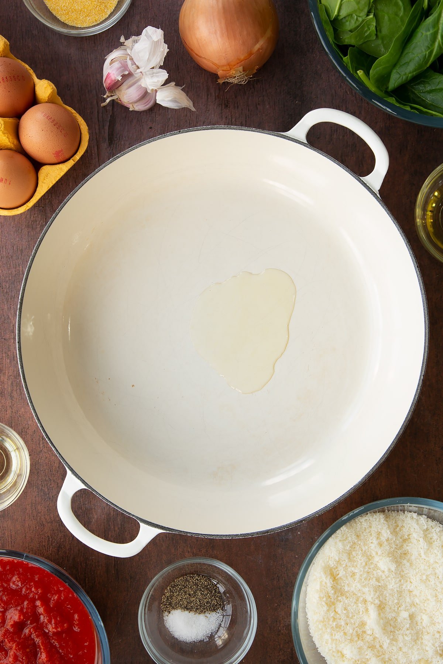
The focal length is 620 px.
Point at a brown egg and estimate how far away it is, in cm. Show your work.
Location: (49, 133)
Edges: (26, 111), (72, 155)
Span in the image = sqrt((72 - 26)^2 + (155 - 111)^2) = 64 px
Actual span ≈ 4.4 cm
Depth = focal length * actual span / span in the image = 620 * 4.4 / 64 = 42.6 cm
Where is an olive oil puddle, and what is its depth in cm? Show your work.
Location: (244, 327)
Edges: (227, 382), (268, 268)
Span in the image = sqrt((268 - 227)^2 + (382 - 268)^2) = 121 px
Actual span ≈ 9.3 cm
Depth = focal length * actual span / span in the image = 620 * 9.3 / 121 = 47.7 cm
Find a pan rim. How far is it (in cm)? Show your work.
Location: (335, 500)
Edges: (43, 231), (398, 437)
Span in the image = sqrt((398 - 43)^2 + (437 - 231)^2) = 410 px
Actual span ≈ 29.4 cm
Depth = focal length * actual span / span in the image = 620 * 29.4 / 410 = 44.5 cm
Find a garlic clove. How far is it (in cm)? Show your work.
Location: (149, 49)
Edges: (142, 70), (156, 28)
Span in the image = sqrt((156 - 142)^2 + (70 - 28)^2) = 44 px
Actual span ≈ 3.2 cm
Depth = focal length * actual span / span in the image = 620 * 3.2 / 44 = 45.1 cm
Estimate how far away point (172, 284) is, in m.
0.476
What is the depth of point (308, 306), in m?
0.477
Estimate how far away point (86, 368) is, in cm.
48.2
